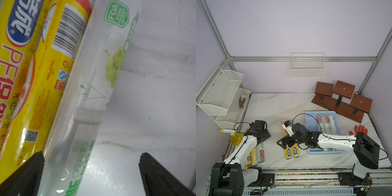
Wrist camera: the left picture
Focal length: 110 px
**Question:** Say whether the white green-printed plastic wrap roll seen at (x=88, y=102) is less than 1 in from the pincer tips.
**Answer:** No.

